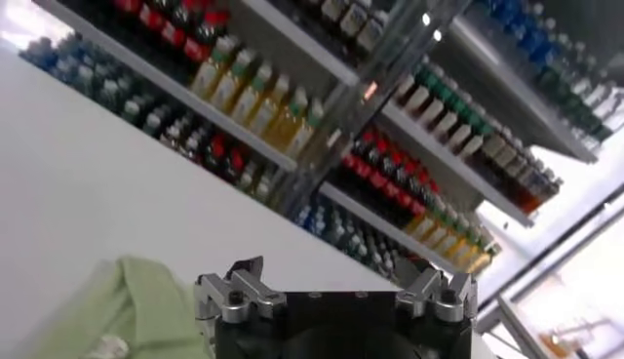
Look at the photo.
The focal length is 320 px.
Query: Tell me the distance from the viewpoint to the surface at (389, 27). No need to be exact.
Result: approx. 40 in
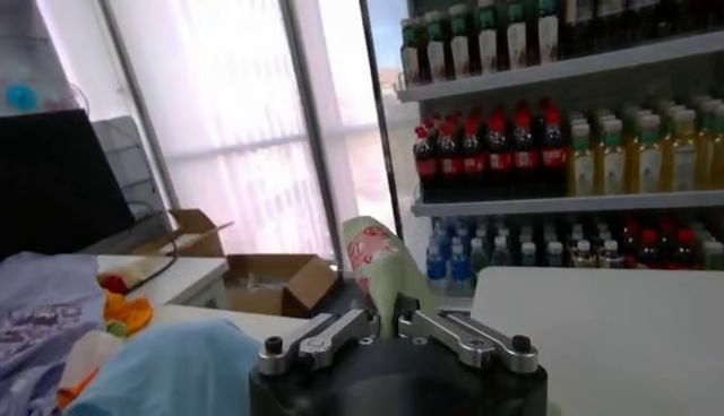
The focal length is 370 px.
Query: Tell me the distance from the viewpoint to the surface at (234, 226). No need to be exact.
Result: approx. 96 in
